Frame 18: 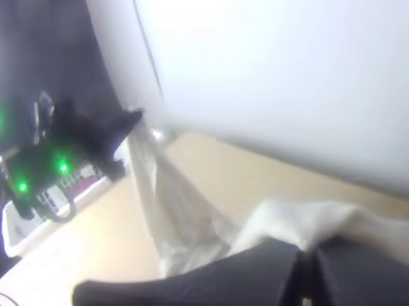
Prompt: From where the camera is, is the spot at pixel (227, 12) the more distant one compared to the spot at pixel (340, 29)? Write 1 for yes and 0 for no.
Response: 1

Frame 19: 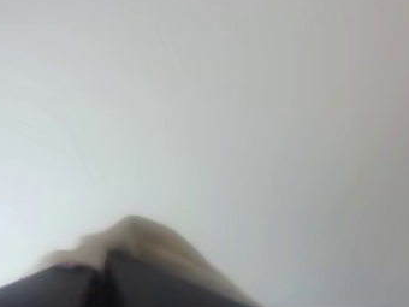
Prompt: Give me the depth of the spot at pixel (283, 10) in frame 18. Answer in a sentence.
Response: As far as I can tell, the spot at pixel (283, 10) in frame 18 is 0.643 meters from the camera.

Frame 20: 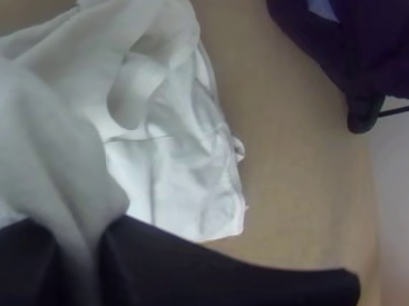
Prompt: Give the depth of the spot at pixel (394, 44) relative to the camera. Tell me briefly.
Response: The spot at pixel (394, 44) sits 0.464 meters from the camera.

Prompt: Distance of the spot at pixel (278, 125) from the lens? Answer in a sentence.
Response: The distance from the camera to the spot at pixel (278, 125) is 0.460 meters.

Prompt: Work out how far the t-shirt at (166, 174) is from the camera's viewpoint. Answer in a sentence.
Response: Seen from the camera, the t-shirt at (166, 174) lies at a depth of 0.270 meters.

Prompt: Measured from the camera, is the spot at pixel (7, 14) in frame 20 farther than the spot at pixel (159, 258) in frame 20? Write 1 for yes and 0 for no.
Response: 1

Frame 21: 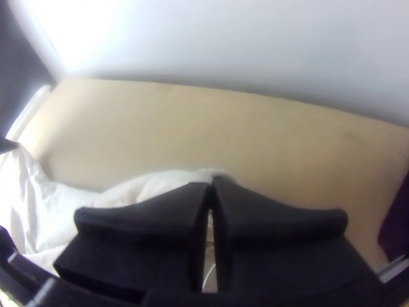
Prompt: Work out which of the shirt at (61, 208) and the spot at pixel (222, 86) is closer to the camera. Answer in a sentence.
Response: Of the shirt at (61, 208) and the spot at pixel (222, 86), the lower depth value goes to the shirt at (61, 208).

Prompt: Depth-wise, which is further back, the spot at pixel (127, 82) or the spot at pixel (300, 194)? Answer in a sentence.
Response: For the spot at pixel (127, 82) versus the spot at pixel (300, 194), the deeper object is the spot at pixel (127, 82).

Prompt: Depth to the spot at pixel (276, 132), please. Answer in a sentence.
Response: From the viewpoint of this photo, the spot at pixel (276, 132) is 0.224 meters away.

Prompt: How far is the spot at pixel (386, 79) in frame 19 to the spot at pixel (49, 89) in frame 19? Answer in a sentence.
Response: The distance from the spot at pixel (386, 79) in frame 19 to the spot at pixel (49, 89) in frame 19 is 0.604 meters.

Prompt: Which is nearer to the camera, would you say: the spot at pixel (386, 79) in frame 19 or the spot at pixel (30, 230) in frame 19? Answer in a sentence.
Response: Between the spot at pixel (30, 230) in frame 19 and the spot at pixel (386, 79) in frame 19, the nearer to the camera turns out to be the spot at pixel (386, 79) in frame 19.

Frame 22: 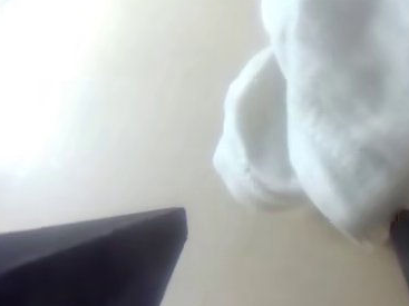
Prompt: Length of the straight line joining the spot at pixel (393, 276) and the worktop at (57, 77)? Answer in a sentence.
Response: The spot at pixel (393, 276) and the worktop at (57, 77) sit about 0.300 meters from each other.

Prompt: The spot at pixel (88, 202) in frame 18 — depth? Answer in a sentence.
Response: Seen from the camera, the spot at pixel (88, 202) in frame 18 lies at a depth of 0.820 meters.

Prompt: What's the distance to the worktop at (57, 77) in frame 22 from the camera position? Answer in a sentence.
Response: The distance between the camera and the worktop at (57, 77) in frame 22 comes out to 0.318 meters.

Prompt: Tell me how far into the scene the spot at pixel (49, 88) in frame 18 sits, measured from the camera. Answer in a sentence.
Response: In camera coordinates, the spot at pixel (49, 88) in frame 18 has a depth of 1.571 meters.

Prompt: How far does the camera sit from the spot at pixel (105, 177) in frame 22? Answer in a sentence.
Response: The estimated depth of the spot at pixel (105, 177) in frame 22 from the camera is 0.225 meters.

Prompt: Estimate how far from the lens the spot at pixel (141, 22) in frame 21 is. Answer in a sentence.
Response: The depth of the spot at pixel (141, 22) in frame 21 is 0.373 meters.

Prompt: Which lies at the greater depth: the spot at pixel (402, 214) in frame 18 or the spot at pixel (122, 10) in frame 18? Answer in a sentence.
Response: Of the spot at pixel (402, 214) in frame 18 and the spot at pixel (122, 10) in frame 18, the one sitting further away is the spot at pixel (122, 10) in frame 18.

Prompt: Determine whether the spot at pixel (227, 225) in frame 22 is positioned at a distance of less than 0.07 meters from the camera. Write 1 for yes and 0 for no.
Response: 0

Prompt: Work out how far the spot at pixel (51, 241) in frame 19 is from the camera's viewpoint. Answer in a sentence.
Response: The camera is separated from the spot at pixel (51, 241) in frame 19 by 0.760 meters.

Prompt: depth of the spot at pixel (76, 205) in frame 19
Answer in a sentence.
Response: In camera coordinates, the spot at pixel (76, 205) in frame 19 has a depth of 0.743 meters.

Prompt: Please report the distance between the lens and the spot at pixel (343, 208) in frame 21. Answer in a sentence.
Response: The depth of the spot at pixel (343, 208) in frame 21 is 0.156 meters.

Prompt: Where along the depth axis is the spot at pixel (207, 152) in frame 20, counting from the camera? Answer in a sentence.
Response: The depth of the spot at pixel (207, 152) in frame 20 is 0.297 meters.

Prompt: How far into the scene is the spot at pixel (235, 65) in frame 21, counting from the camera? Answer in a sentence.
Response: The camera is separated from the spot at pixel (235, 65) in frame 21 by 0.372 meters.

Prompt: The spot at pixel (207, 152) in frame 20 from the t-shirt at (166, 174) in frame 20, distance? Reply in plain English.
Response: Straight-line distance, the spot at pixel (207, 152) in frame 20 to the t-shirt at (166, 174) in frame 20: 0.043 meters.

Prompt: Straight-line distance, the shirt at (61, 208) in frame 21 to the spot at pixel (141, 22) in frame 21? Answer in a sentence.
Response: Between the shirt at (61, 208) in frame 21 and the spot at pixel (141, 22) in frame 21, the distance is 0.427 meters.

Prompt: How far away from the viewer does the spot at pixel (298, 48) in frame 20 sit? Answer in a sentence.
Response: The distance between the camera and the spot at pixel (298, 48) in frame 20 comes out to 0.533 meters.

